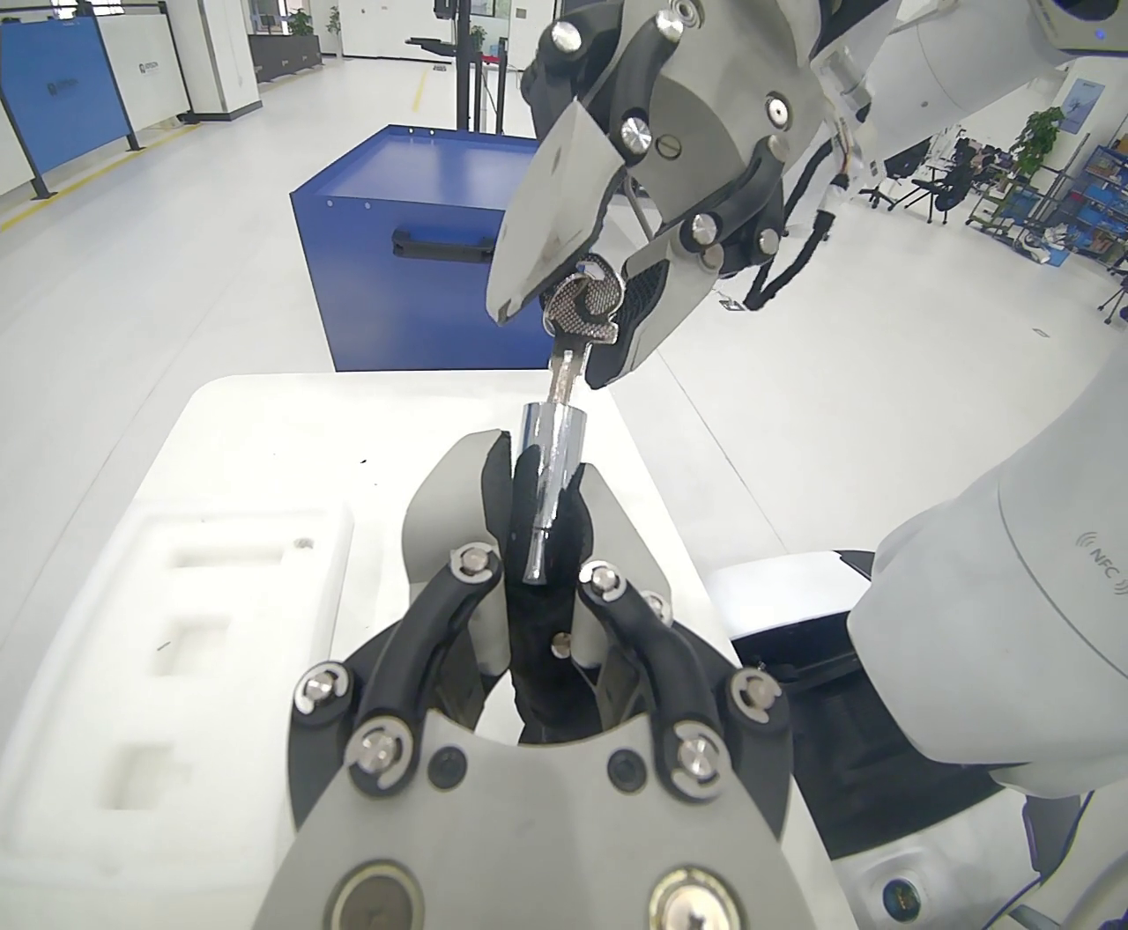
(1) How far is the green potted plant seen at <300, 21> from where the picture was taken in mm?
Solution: approx. 4912 millimetres
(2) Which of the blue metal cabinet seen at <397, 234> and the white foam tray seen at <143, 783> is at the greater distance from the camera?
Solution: the blue metal cabinet
